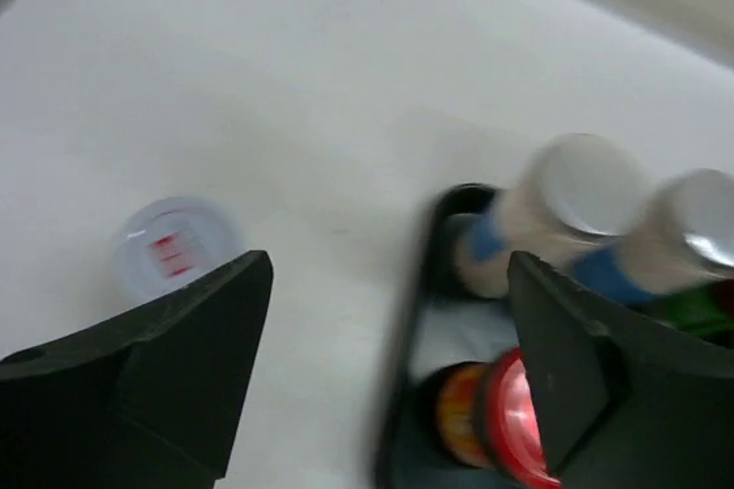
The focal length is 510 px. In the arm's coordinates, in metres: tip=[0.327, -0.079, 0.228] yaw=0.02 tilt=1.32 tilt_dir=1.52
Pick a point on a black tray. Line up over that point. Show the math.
Black tray: pixel (450, 327)
Spot straight below the gripper: (310, 361)
Gap right in the image ≈ 0.098 m
Gap up in the image ≈ 0.027 m
Image right, in the arm's axes = (cos(yaw), sin(yaw)) = (cos(0.02), sin(0.02)) = (1.000, 0.020)
Image up, in the arm's axes = (-sin(yaw), cos(yaw)) = (-0.020, 1.000)
Move = gap right * image right + gap up * image up = 0.098 * (1.000, 0.020) + 0.027 * (-0.020, 1.000) = (0.097, 0.029) m
Goal = tip + move = (0.327, -0.079) + (0.097, 0.029) = (0.424, -0.050) m
Length of the move = sqrt(0.097^2 + 0.029^2) = 0.101 m
Lined up to begin with (within 0.02 m)? 0.101 >= 0.02, so no
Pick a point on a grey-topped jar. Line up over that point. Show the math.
Grey-topped jar: pixel (697, 235)
Spot straight below the gripper: (310, 361)
Gap right in the image ≈ 0.179 m
Gap up in the image ≈ 0.048 m
Image right, in the arm's axes = (cos(yaw), sin(yaw)) = (cos(0.02), sin(0.02)) = (1.000, 0.020)
Image up, in the arm's axes = (-sin(yaw), cos(yaw)) = (-0.020, 1.000)
Move = gap right * image right + gap up * image up = 0.179 * (1.000, 0.020) + 0.048 * (-0.020, 1.000) = (0.178, 0.052) m
Goal = tip + move = (0.327, -0.079) + (0.178, 0.052) = (0.505, -0.027) m
Length of the move = sqrt(0.178^2 + 0.052^2) = 0.185 m
Lined up to begin with (within 0.02 m)? 0.185 >= 0.02, so no
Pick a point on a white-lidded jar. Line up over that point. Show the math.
White-lidded jar: pixel (578, 195)
Spot straight below the gripper: (310, 361)
Gap right in the image ≈ 0.111 m
Gap up in the image ≈ 0.064 m
Image right, in the arm's axes = (cos(yaw), sin(yaw)) = (cos(0.02), sin(0.02)) = (1.000, 0.020)
Image up, in the arm's axes = (-sin(yaw), cos(yaw)) = (-0.020, 1.000)
Move = gap right * image right + gap up * image up = 0.111 * (1.000, 0.020) + 0.064 * (-0.020, 1.000) = (0.110, 0.066) m
Goal = tip + move = (0.327, -0.079) + (0.110, 0.066) = (0.437, -0.013) m
Length of the move = sqrt(0.110^2 + 0.066^2) = 0.128 m
Lined up to begin with (within 0.02 m)? 0.128 >= 0.02, so no
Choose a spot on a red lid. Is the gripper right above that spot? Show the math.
Red lid: pixel (511, 418)
Spot straight below the gripper: (310, 361)
Gap right in the image ≈ 0.075 m
Gap up in the image ≈ -0.040 m
Image right, in the arm's axes = (cos(yaw), sin(yaw)) = (cos(0.02), sin(0.02)) = (1.000, 0.020)
Image up, in the arm's axes = (-sin(yaw), cos(yaw)) = (-0.020, 1.000)
Move = gap right * image right + gap up * image up = 0.075 * (1.000, 0.020) + (-0.040) * (-0.020, 1.000) = (0.076, -0.038) m
Goal = tip + move = (0.327, -0.079) + (0.076, -0.038) = (0.403, -0.117) m
Length of the move = sqrt(0.076^2 + (-0.038)^2) = 0.085 m
Lined up (within 0.02 m)? 0.085 >= 0.02, so no
